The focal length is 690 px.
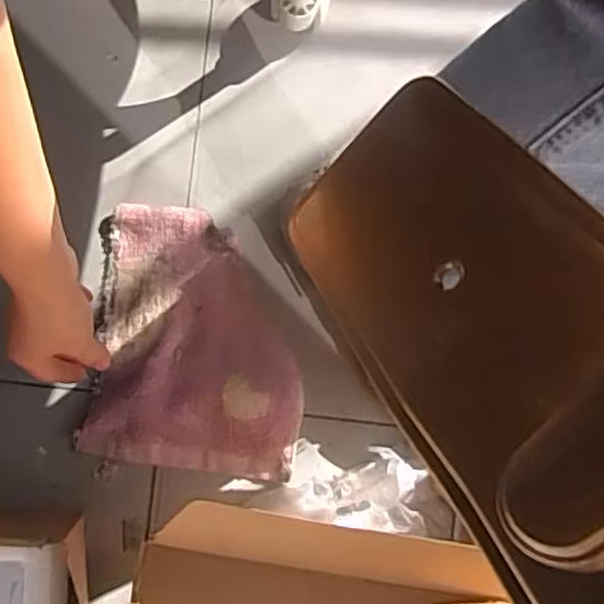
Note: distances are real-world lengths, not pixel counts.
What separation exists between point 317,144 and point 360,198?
382mm

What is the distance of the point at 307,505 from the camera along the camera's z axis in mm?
558

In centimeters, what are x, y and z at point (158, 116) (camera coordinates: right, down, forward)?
(-12.9, -16.7, 60.7)

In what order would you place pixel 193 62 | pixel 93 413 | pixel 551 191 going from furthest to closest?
pixel 193 62 > pixel 93 413 > pixel 551 191

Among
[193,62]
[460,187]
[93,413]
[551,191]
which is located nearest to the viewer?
[551,191]

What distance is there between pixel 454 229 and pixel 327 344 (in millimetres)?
386

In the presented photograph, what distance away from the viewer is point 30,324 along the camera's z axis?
411 mm

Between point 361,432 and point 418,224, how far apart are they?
375 millimetres

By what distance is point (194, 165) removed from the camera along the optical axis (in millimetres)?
604

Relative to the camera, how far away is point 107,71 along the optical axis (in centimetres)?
60.5

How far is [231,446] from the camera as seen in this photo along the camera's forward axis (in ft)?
1.812

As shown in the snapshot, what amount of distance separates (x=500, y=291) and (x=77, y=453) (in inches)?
17.43

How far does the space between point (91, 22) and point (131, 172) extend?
14.8cm

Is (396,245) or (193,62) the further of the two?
(193,62)

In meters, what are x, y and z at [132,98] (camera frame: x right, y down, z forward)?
(-0.153, -0.184, 0.606)

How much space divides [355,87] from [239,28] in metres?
0.120

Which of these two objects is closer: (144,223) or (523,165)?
(523,165)

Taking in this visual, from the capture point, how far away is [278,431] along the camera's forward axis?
54.3 centimetres

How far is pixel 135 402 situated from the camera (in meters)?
0.542

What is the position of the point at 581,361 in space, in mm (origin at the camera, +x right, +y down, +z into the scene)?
(66, 14, 178)

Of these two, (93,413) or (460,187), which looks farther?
(93,413)

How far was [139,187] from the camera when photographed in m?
0.591

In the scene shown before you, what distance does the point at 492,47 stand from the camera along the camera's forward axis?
1.118ft
